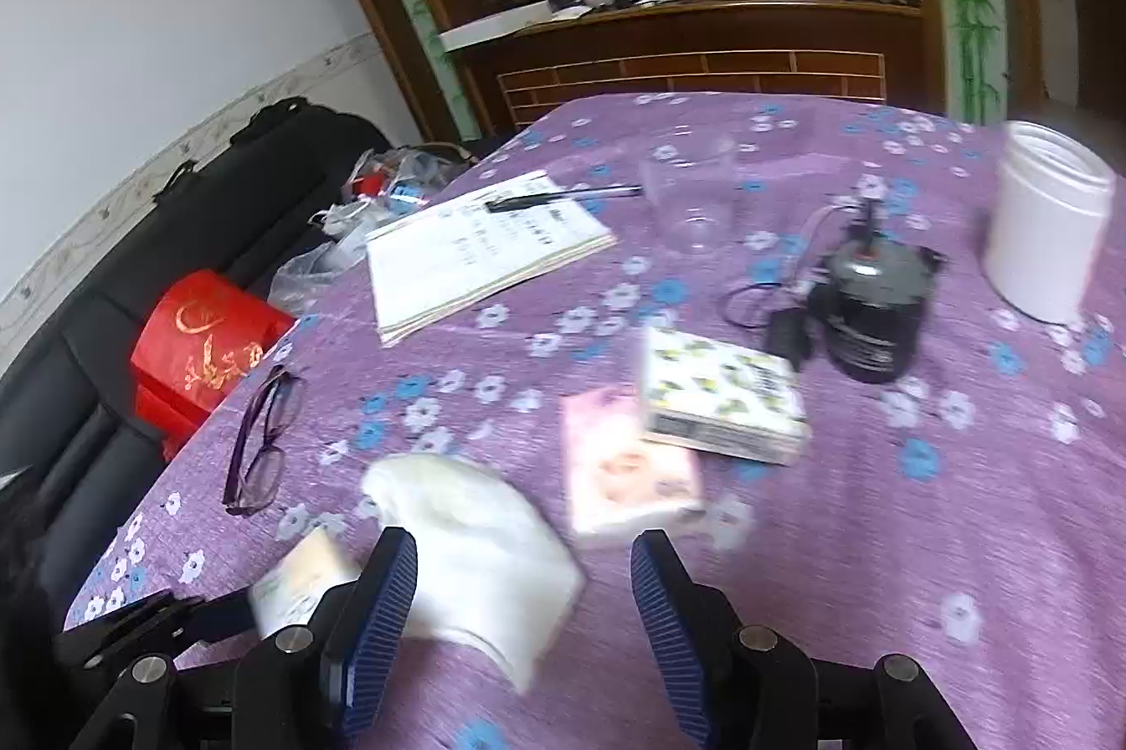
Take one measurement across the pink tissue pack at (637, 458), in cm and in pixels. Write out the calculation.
True size ≈ 5.5 cm
Endpoints: (562, 468), (694, 452)
Size in pixels = √((694 - 562)² + (468 - 452)²) = 133 px
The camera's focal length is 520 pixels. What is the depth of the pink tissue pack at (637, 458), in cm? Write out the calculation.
Distance from the camera = focal length · true size / size in pixels = 520 · 5.5 / 133 = 21.5 cm
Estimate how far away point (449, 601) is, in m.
0.192
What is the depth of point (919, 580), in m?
0.147
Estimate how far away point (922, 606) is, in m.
0.140
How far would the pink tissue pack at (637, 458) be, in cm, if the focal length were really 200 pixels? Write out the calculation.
Distance from the camera = focal length · true size / size in pixels = 200 · 5.5 / 133 = 8.3 cm
